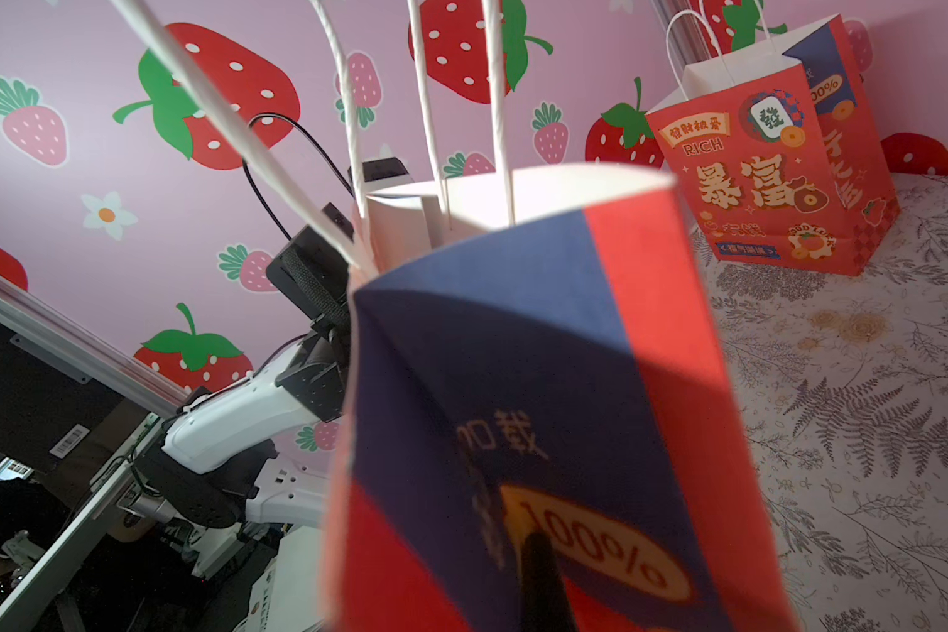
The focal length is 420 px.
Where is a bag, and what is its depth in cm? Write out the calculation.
Location: (771, 147)
Edges: (738, 50), (812, 270)
Size in pixels = √((812 − 738)² + (270 − 50)²) = 232 px
True size ≈ 28.6 cm
Distance from the camera = focal length × true size / size in pixels = 420 × 28.6 / 232 = 51.8 cm
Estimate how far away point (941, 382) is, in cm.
41.2
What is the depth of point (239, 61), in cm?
58.1
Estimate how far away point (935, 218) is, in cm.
52.1
